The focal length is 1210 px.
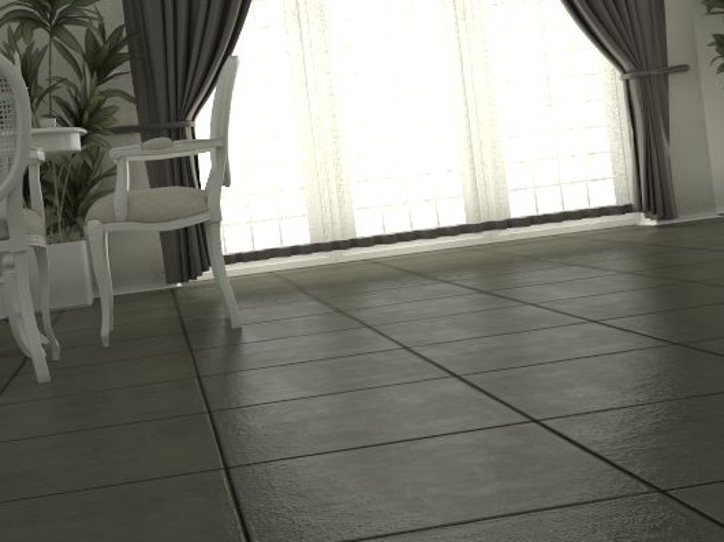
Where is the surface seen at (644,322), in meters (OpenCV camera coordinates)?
(0.82, 0.15, 3.56)

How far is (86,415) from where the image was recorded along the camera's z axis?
10.1 ft

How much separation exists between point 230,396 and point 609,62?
4.81m

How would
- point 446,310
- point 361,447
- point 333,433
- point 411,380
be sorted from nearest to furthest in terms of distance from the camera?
point 361,447 → point 333,433 → point 411,380 → point 446,310

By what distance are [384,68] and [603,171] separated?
4.94 ft

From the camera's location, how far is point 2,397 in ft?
11.6

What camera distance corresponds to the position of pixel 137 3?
22.2 ft

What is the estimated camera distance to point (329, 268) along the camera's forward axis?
7.15 meters

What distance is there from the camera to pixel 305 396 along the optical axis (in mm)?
2985

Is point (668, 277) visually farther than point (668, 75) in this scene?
No

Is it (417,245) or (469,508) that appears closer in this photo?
(469,508)

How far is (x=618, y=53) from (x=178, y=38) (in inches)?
103

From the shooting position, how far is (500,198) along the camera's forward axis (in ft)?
23.9

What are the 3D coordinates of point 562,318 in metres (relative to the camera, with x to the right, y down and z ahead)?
(0.63, 0.15, 3.84)

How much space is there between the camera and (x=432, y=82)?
23.8 feet

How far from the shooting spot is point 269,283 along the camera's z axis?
657cm

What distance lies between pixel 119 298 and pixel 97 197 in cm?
58

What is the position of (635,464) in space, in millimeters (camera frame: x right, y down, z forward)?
(446, 314, 2013)

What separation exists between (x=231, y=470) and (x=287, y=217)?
485 cm

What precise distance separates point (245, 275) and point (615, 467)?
551 cm

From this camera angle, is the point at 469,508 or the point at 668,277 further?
the point at 668,277

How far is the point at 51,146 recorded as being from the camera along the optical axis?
14.3 feet

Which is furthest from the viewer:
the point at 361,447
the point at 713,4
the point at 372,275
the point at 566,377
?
the point at 713,4
